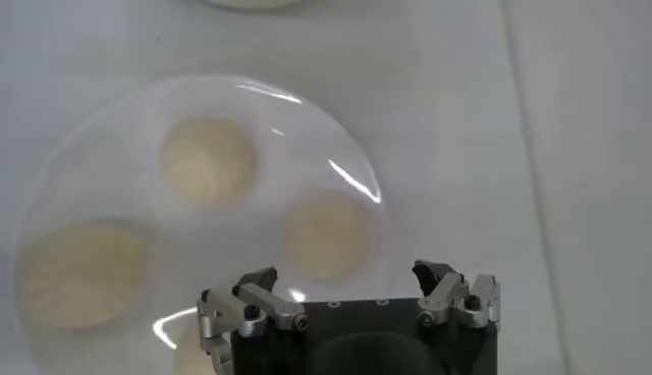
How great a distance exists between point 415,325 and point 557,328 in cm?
39.6

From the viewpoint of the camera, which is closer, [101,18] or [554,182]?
[101,18]

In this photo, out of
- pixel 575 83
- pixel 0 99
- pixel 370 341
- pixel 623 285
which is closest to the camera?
pixel 370 341

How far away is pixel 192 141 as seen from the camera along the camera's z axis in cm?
31.1

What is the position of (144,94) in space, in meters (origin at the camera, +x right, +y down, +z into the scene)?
(-0.163, -0.088, 0.294)

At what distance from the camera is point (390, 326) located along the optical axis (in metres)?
0.147

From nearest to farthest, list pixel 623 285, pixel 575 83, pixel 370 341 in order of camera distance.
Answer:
pixel 370 341
pixel 623 285
pixel 575 83

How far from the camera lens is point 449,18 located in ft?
1.447

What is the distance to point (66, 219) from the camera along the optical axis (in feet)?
0.904

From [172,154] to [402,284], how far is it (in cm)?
26.9

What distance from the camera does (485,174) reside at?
424 mm

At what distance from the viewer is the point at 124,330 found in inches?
11.13

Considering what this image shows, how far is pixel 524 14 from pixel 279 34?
345mm

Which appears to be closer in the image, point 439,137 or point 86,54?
point 86,54

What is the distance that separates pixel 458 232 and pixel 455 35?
260 mm

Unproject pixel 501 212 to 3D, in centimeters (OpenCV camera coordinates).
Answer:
(22.0, 2.4, 42.4)

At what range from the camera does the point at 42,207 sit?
10.63 inches

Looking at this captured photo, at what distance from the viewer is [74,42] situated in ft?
0.985

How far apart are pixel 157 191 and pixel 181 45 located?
0.147 meters

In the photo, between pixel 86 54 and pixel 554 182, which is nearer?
pixel 86 54

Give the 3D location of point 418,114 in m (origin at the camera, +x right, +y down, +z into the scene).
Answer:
(0.108, -0.095, 0.403)

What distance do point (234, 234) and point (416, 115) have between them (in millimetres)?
249

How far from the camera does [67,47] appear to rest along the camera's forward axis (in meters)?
0.298
